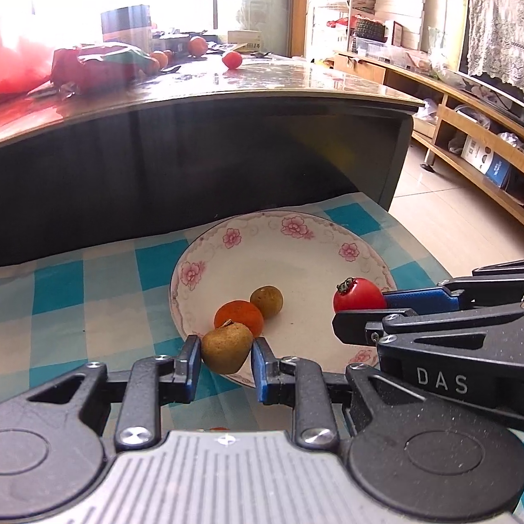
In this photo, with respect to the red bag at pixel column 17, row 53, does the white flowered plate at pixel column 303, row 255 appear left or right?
right

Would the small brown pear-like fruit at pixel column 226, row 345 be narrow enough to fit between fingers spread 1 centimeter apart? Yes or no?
no

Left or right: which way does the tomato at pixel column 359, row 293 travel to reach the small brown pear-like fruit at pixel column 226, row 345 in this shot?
left

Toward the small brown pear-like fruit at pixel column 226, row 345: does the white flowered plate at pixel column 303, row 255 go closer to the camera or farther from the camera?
closer

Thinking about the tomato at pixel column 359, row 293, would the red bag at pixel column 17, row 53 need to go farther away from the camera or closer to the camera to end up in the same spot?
closer

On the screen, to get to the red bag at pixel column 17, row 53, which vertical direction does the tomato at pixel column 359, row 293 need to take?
up

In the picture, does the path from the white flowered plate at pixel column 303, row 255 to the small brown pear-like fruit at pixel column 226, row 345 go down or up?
down

